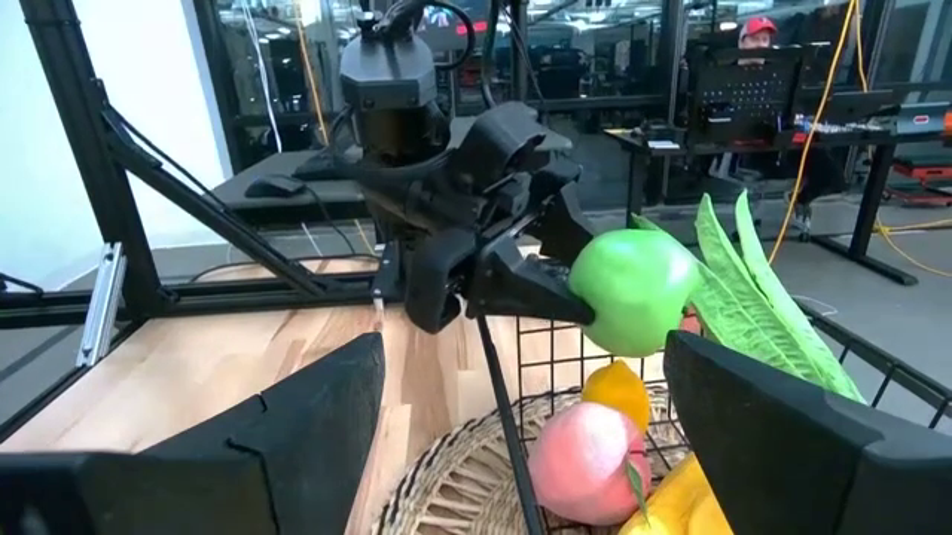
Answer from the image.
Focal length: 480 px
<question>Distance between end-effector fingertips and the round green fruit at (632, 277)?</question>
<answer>Something like 175 millimeters.</answer>
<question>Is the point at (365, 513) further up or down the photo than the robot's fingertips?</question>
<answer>In the photo, the point at (365, 513) appears further down.</answer>
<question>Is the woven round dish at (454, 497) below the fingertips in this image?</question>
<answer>Yes.</answer>
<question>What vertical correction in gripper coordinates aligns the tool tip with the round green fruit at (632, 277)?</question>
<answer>Move the gripper 44 millimeters down.</answer>
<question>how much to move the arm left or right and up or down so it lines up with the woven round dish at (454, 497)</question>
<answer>33 millimeters to the left and 216 millimeters down.</answer>
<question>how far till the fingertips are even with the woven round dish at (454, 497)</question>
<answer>164 millimeters ahead.</answer>
